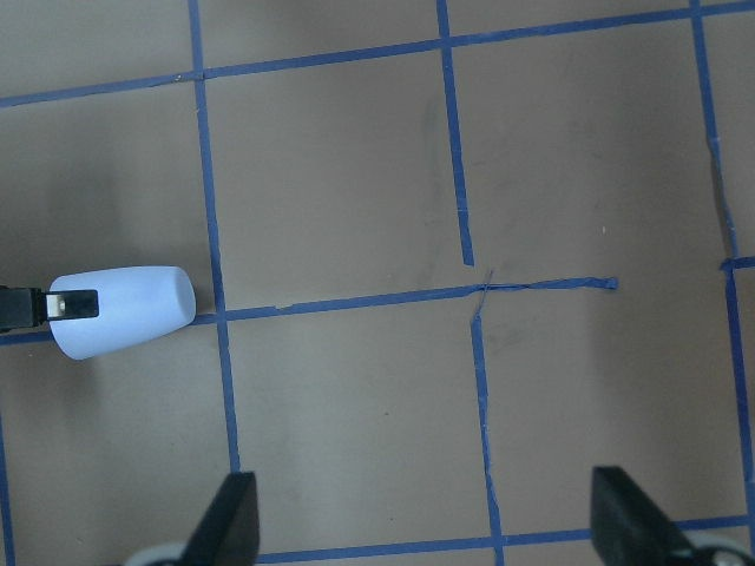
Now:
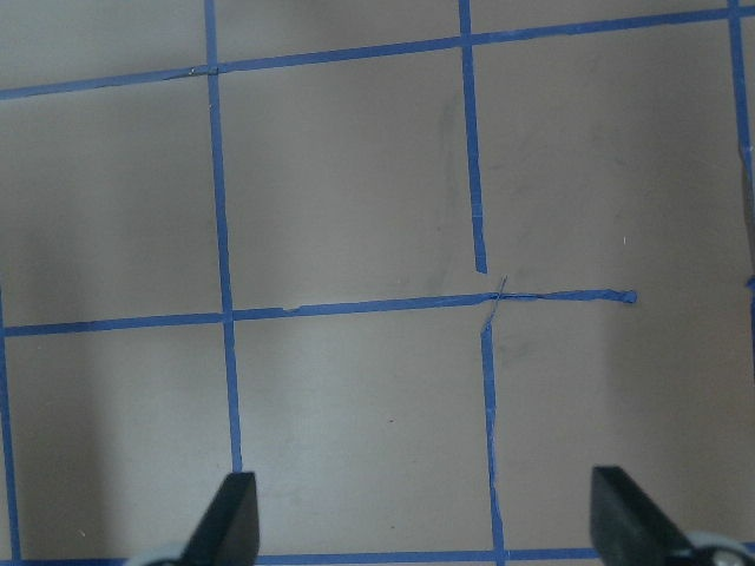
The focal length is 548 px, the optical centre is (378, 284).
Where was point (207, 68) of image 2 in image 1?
[193, 75]
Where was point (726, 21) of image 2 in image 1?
[689, 20]
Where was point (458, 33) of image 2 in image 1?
[437, 36]
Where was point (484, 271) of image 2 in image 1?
[471, 264]
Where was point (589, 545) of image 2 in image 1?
[585, 529]
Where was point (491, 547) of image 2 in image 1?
[489, 534]
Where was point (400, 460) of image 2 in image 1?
[396, 452]
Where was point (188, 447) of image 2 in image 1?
[184, 449]
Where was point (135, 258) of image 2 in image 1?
[126, 263]
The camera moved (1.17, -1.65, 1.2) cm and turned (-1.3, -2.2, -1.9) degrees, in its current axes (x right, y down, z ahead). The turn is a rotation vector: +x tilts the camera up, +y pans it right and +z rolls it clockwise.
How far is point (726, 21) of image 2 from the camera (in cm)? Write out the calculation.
In image 1: (689, 20)
Lens distortion: small
With the camera's turn undone = (689, 20) rotated by (1.3, 2.2, 1.9) degrees = (730, 9)
Parallax in y = 9 - 21 = -12 px
Pixels from centre = 9 - 284 = -275 px
Depth = (focal length * move down - pixels from centre * move ahead) / parallax = (548 * (-1.65) - (-275) * 1.2) / (-12) = (-904.2 - (-330)) / (-12) = -574.2 / (-12) = 47.9 cm
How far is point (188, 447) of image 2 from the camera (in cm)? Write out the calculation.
In image 1: (184, 449)
Lens distortion: small
With the camera's turn undone = (184, 449) rotated by (1.3, 2.2, 1.9) degrees = (203, 427)
Parallax in y = 427 - 447 = -20 px
Pixels from centre = 427 - 284 = 143 px
Depth = (focal length * move down - pixels from centre * move ahead) / parallax = (548 * (-1.65) - 143 * 1.2) / (-20) = (-904.2 - 171.6) / (-20) = -1075.8 / (-20) = 53.8 cm
